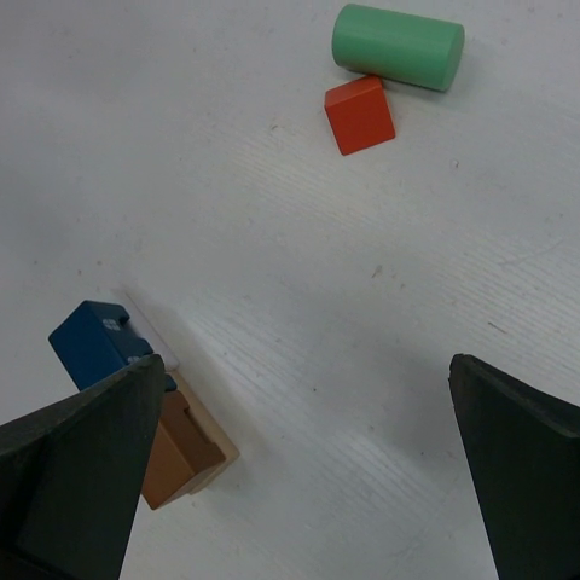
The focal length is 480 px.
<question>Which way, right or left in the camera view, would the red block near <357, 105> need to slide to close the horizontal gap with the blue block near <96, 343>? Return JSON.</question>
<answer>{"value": "left"}</answer>
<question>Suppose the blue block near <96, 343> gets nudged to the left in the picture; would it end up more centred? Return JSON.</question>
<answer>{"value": "no"}</answer>
